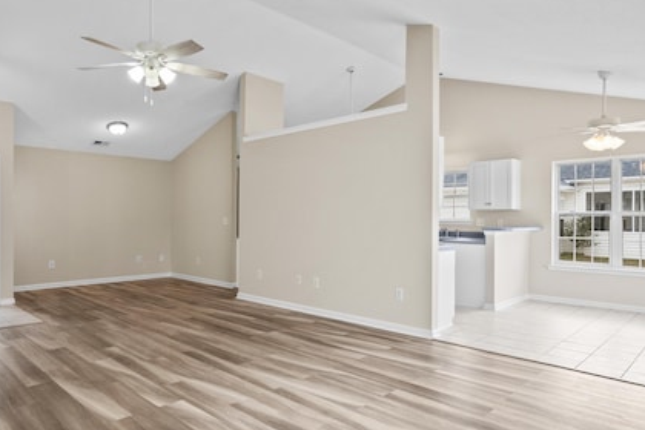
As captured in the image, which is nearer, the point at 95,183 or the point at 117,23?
the point at 117,23

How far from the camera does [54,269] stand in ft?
24.8

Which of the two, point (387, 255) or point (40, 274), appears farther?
point (40, 274)

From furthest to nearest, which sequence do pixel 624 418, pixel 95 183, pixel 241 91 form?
pixel 95 183, pixel 241 91, pixel 624 418

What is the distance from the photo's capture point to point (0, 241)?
5.94m

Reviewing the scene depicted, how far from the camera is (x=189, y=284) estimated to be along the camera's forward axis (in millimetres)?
8140

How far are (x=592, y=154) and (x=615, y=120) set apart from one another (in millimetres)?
1492

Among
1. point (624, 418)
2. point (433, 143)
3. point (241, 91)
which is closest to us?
point (624, 418)

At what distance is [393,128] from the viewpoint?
16.6 ft

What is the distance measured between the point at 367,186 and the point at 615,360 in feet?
9.23

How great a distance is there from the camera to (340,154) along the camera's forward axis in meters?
5.52

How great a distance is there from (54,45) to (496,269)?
612 cm

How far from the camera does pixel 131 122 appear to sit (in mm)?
7194

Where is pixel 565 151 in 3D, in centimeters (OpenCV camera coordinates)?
(352, -93, 687)

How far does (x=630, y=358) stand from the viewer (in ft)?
13.6

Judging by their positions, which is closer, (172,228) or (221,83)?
(221,83)

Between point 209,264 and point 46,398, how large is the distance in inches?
211

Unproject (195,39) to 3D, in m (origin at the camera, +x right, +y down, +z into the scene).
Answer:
(-1.56, -2.15, 5.42)

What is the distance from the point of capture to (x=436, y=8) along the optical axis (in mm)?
4074

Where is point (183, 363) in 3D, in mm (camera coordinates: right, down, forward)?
(-1188, 1260, 3739)

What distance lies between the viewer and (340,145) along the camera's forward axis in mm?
5522

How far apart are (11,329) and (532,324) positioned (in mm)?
5870

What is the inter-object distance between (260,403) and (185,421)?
1.70 feet
